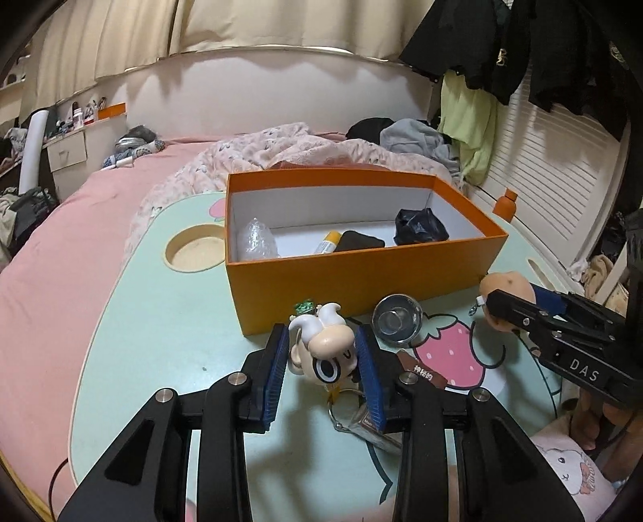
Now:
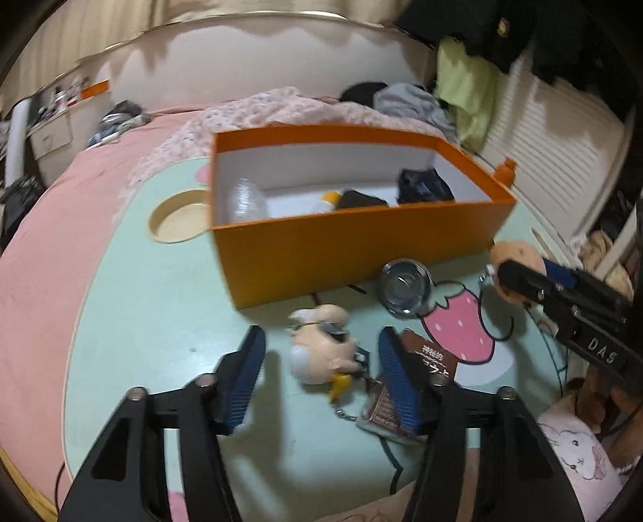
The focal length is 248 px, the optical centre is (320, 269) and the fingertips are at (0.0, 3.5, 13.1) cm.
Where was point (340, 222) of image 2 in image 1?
[341, 261]
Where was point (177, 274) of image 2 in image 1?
[190, 301]
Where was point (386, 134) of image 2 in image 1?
[387, 176]
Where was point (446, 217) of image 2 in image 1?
[439, 254]
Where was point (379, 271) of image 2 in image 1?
[375, 305]
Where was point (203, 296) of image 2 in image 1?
[213, 322]
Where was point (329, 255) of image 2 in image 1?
[329, 291]
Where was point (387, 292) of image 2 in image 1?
[381, 323]
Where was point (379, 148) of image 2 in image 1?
[380, 189]
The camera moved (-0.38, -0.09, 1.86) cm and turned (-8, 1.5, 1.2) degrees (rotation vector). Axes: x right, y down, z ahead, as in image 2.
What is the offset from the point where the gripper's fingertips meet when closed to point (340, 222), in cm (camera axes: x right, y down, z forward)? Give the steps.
In image 1: (341, 261)
Lens distortion: small
Corrected for the turn = (341, 261) rotated by (8, -1.5, -1.2) degrees = (334, 226)
Parallax in x = 334 - 340 = -6 px, too small to triangulate
Depth: about 11.6 cm
Right of the camera = (x - centre x) * depth / focal length = (340 - 320) * 11.6 / 248 = 0.9 cm
Down from the camera = (y - centre y) * depth / focal length = (222 - 269) * 11.6 / 248 = -2.2 cm
From the fingertips = (right, down, depth) - fingertips = (0.9, -2.2, 11.6) - (0.0, 3.5, 13.1) = (0.9, -5.7, -1.5) cm
Between the fingers? no
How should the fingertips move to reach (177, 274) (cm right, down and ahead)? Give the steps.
In image 1: (190, 301)
Lens distortion: too large to triangulate
Depth: about 15.9 cm
Right of the camera: about -10.4 cm
Down from the camera: about 0.4 cm
From the fingertips = (right, down, depth) - fingertips = (-10.4, 0.4, 15.9) - (0.0, 3.5, 13.1) = (-10.4, -3.1, 2.8) cm
Between the fingers? no
